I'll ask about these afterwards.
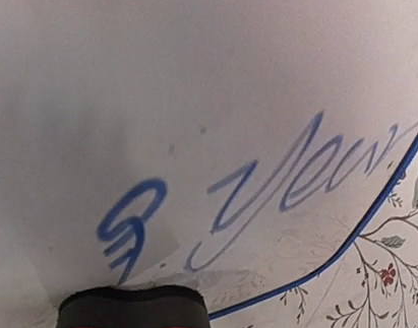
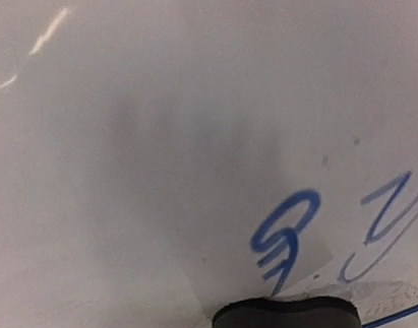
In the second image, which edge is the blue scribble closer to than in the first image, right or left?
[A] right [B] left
[A] right
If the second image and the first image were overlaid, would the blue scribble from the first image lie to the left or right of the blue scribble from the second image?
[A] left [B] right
[A] left
